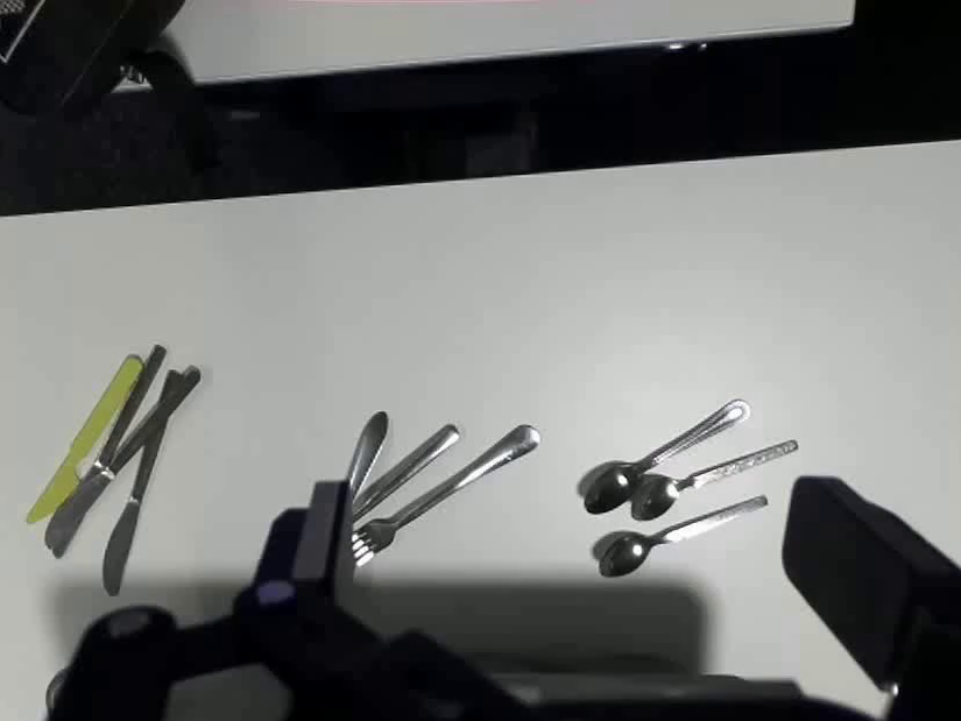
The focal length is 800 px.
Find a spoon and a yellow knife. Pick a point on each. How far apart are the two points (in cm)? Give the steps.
Spoon: at (610, 487), depth ≈ 59.2 cm
Yellow knife: at (62, 485), depth ≈ 65.0 cm
Difference in the image plane ≈ 43.3 cm
Depth difference = 65.0 − 59.2 = 5.8 cm
Distance = √(difference in the image plane² + depth difference²) = √(43.3² + 5.8²) = 43.7 cm
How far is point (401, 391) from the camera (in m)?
0.597
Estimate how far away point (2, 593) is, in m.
0.691
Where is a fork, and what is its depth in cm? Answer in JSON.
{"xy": [373, 537], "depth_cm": 63.6}
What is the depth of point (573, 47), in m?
0.508
